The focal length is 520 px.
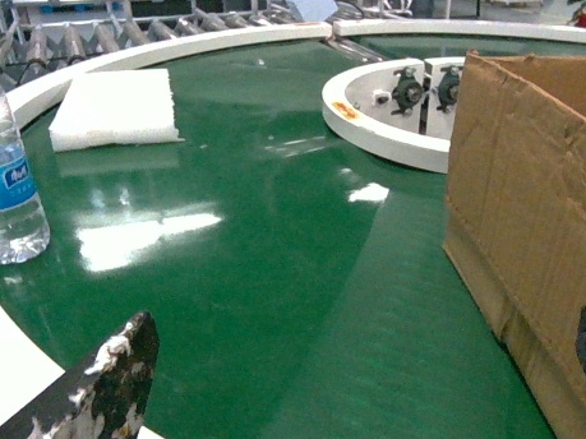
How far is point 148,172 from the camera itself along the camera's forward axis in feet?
2.280

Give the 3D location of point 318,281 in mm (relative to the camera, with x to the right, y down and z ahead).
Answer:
(24, 57, 481)

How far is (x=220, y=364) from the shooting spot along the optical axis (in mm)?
396

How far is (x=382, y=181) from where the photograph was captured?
65.9 centimetres

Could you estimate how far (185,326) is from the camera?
1.423 ft

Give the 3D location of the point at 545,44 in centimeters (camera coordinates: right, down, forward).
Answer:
(72.4, -50.5, 142.3)

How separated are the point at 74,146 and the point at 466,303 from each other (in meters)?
0.586

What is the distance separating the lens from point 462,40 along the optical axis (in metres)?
1.476

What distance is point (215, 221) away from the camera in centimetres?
58.4

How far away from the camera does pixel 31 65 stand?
1.410 m

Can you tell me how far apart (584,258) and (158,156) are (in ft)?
1.943

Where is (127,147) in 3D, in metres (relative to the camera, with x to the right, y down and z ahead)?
(-0.240, -0.105, 0.767)

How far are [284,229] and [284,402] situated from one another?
23.6cm

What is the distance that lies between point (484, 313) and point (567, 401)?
4.68 inches

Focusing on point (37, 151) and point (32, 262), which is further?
point (37, 151)

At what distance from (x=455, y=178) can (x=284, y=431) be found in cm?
25.9

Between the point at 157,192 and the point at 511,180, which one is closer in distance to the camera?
the point at 511,180

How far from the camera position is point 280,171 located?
2.283ft

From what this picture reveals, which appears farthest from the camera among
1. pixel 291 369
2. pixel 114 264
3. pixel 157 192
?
pixel 157 192

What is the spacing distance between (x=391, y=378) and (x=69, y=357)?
0.801ft

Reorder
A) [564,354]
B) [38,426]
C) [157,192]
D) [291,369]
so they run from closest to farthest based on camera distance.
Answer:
[38,426] → [564,354] → [291,369] → [157,192]

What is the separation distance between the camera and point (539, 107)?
0.315 metres

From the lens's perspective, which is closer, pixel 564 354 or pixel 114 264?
pixel 564 354
